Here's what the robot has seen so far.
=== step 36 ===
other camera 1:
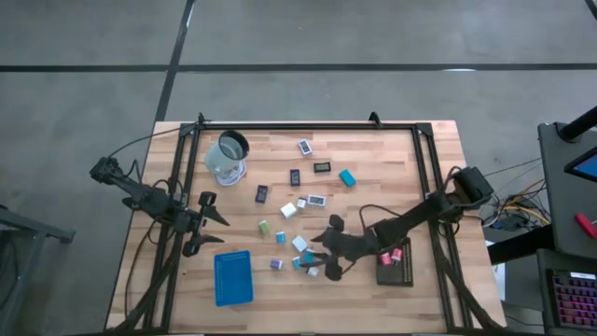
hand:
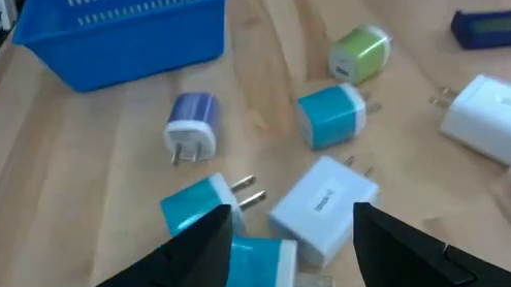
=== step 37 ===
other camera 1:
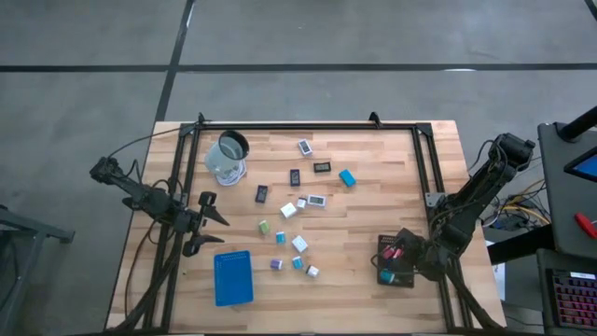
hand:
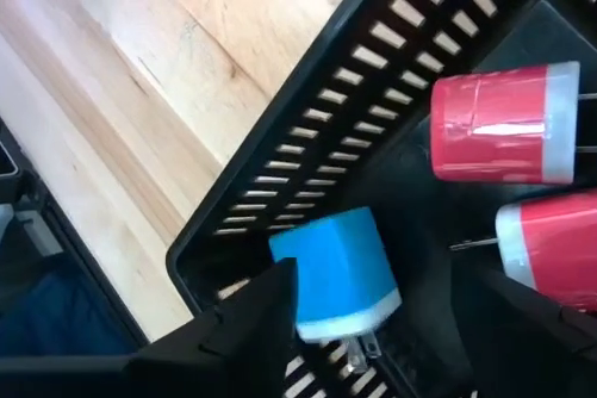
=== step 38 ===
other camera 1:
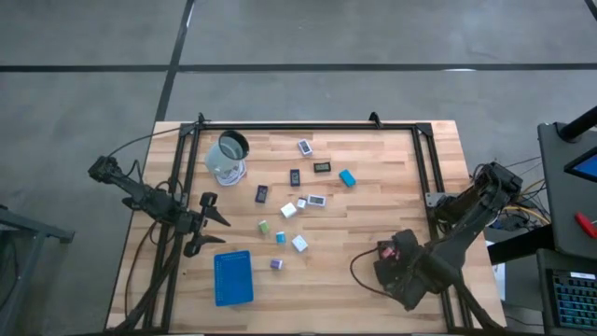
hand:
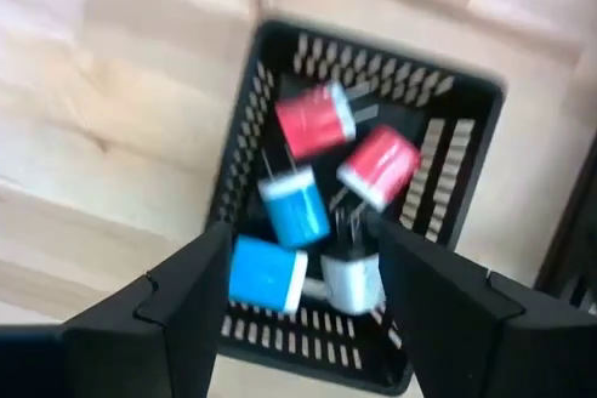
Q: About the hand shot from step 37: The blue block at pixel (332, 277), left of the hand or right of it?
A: The blue block at pixel (332, 277)? left.
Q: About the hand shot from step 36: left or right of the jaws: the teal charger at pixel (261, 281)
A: I'm going with left.
